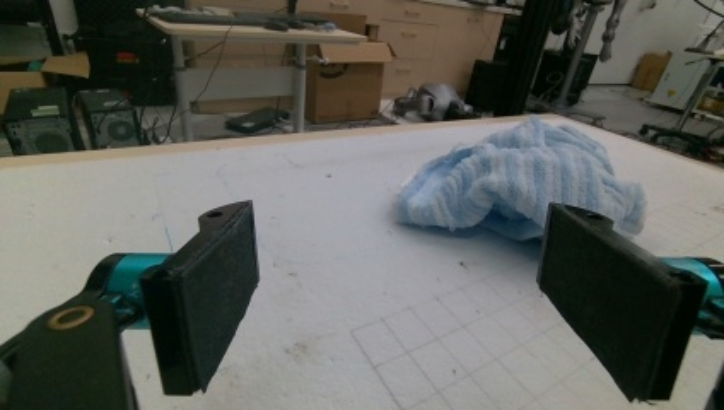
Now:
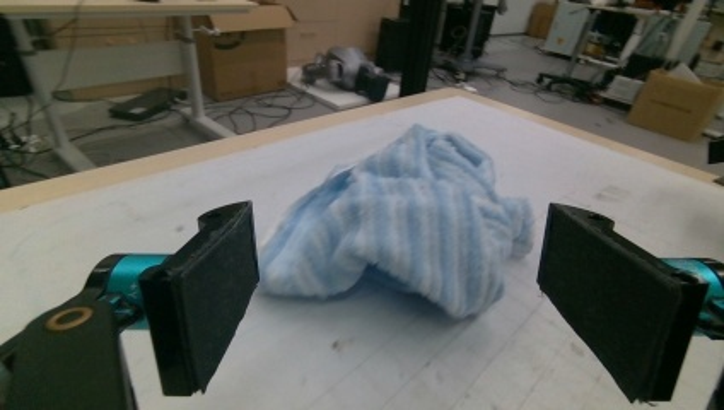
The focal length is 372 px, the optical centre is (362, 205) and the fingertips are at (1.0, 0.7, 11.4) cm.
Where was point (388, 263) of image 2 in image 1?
[517, 198]
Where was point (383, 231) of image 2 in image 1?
[513, 174]
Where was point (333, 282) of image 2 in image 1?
[463, 217]
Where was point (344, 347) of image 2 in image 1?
[469, 266]
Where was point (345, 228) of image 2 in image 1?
[477, 175]
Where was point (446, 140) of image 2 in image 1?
[562, 129]
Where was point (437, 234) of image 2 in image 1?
[560, 182]
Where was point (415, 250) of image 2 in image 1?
[541, 191]
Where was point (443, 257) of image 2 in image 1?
[564, 200]
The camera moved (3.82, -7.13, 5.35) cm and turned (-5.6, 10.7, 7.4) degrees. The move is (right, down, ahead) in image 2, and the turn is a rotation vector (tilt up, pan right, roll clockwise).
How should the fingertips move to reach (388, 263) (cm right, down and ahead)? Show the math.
Match in image 1: (517, 198)
Lens distortion: small
With the camera's turn undone = (517, 198) rotated by (5.6, -10.7, -7.4) degrees = (437, 148)
Shift in y = 148 - 263 = -115 px
Pixels from centre = 148 - 205 = -57 px
Depth = (focal length × move down - pixels from centre × move ahead) / shift = (372 × (-7.13) - (-57) × 5.35) / (-115) = (-2652.36 - (-304.95)) / (-115) = -2347.41 / (-115) = 20.4 cm
Right of the camera = (x - centre x) × depth / focal length = (388 - 362) × 20.4 / 372 = 1.4 cm
Down from the camera = (y - centre y) × depth / focal length = (263 - 205) × 20.4 / 372 = 3.2 cm
Offset = (right, down, depth) - fingertips = (1.4, 3.2, 20.4) - (1.0, 0.7, 11.4) = (0.4, 2.5, 9.0) cm
If I closed now, would that point be between the fingertips? no
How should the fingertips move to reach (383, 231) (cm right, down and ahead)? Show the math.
Match in image 1: (513, 174)
Lens distortion: small
With the camera's turn undone = (513, 174) rotated by (5.6, -10.7, -7.4) degrees = (431, 125)
Shift in y = 125 - 231 = -106 px
Pixels from centre = 125 - 205 = -80 px
Depth = (focal length × move down - pixels from centre × move ahead) / shift = (372 × (-7.13) - (-80) × 5.35) / (-106) = (-2652.36 - (-428)) / (-106) = -2224.36 / (-106) = 21.0 cm
Right of the camera = (x - centre x) × depth / focal length = (383 - 362) × 21.0 / 372 = 1.2 cm
Down from the camera = (y - centre y) × depth / focal length = (231 - 205) × 21.0 / 372 = 1.5 cm
Offset = (right, down, depth) - fingertips = (1.2, 1.5, 21.0) - (1.0, 0.7, 11.4) = (0.2, 0.8, 9.6) cm
If I closed now, would that point be between the fingertips? no
